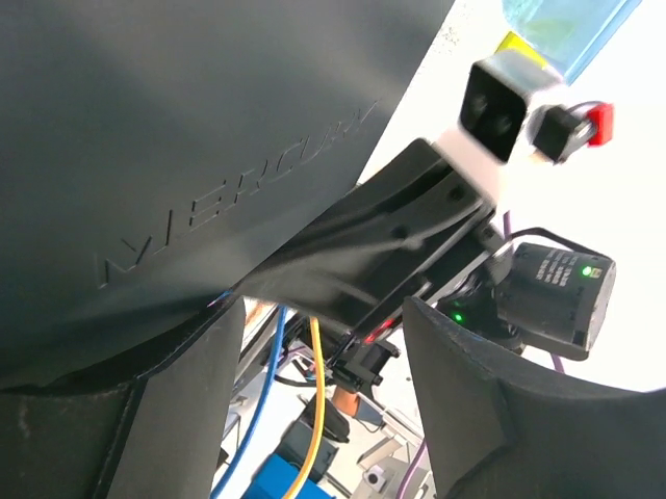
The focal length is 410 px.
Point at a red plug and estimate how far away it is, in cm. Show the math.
Position in the image: (602, 114)
Opposite edges: (599, 104), (599, 145)
Span in pixels = 145 − 104 = 41 px
Real span ≈ 2.0 cm
Distance = focal length × real span ÷ span in pixels = 410 × 2.0 ÷ 41 = 20.0 cm
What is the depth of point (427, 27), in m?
0.138
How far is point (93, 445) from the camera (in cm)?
5.5
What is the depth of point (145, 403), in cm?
7.0
